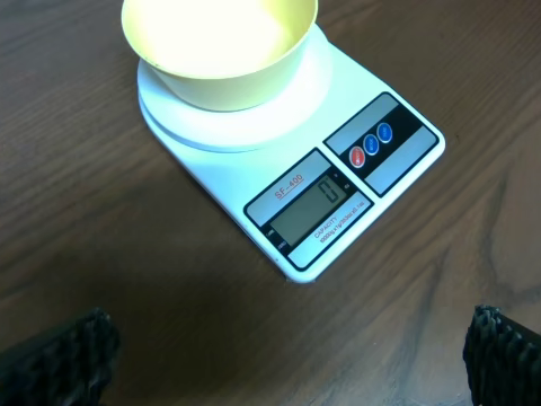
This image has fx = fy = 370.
Input: Quick one: fingertip distance to the little pale yellow-green bowl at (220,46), in centimetres? Reply in plain English.
Output: Distance from the fingertips to the little pale yellow-green bowl: 21.7cm.
Input: Where does the white scale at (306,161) sit laterally compared with the fingertips, in centimetres? Answer in a sentence.
Output: The horizontal offset in the image from the tool tip to the white scale is 0.8cm to the right.
Input: What's the along-axis gap between the gripper tips and the white scale, in centimetres? Answer in a sentence.
Output: The remaining forward travel before the fingers are even with the white scale is 16.2cm.
